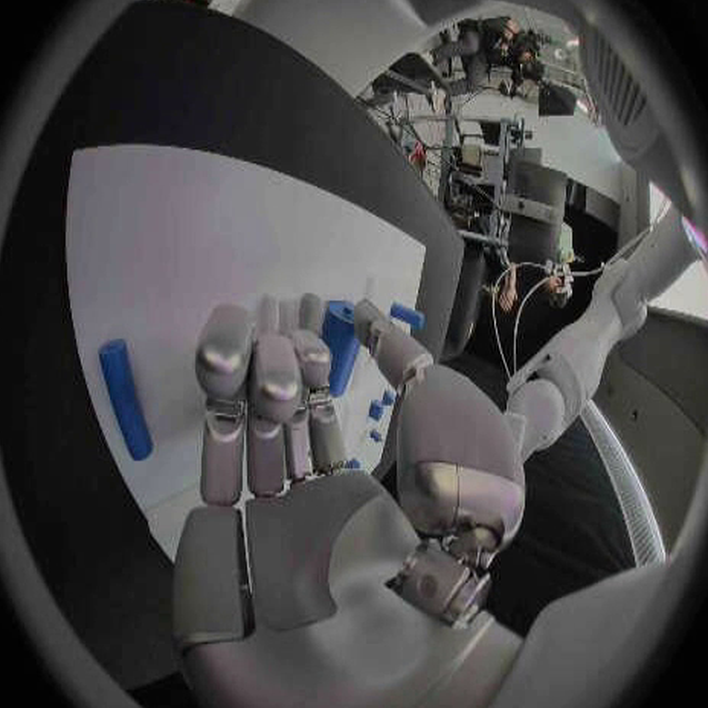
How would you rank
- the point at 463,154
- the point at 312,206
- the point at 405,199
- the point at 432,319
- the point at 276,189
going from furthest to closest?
the point at 463,154
the point at 432,319
the point at 405,199
the point at 312,206
the point at 276,189

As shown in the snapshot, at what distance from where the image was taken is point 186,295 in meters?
0.081

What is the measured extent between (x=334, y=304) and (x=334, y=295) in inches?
0.46

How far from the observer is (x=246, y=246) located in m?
0.099

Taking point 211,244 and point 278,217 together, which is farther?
point 278,217

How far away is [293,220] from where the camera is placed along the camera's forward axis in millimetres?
117

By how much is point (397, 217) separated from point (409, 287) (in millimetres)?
96

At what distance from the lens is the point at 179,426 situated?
0.093 m

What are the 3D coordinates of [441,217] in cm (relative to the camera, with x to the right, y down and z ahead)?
(16.6, -20.5, 33.3)

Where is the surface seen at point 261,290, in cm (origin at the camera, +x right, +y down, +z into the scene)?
(-5.7, -3.1, 11.6)

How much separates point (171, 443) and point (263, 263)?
0.349 ft

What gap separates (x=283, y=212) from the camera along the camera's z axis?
11.0 cm

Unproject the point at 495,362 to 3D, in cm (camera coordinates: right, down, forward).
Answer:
(230.5, 11.2, 288.6)

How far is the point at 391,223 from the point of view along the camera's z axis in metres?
0.208

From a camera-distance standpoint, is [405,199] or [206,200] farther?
[405,199]

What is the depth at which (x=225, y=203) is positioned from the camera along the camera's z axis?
8.2 centimetres

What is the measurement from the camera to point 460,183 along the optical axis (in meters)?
1.011

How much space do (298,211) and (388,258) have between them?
5.07 inches

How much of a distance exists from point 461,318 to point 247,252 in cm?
158.9

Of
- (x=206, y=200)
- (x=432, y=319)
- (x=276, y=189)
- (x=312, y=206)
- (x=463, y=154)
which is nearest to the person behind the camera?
(x=206, y=200)

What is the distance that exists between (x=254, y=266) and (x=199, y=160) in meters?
0.057

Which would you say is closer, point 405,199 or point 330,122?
point 330,122

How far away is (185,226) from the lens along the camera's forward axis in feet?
0.230
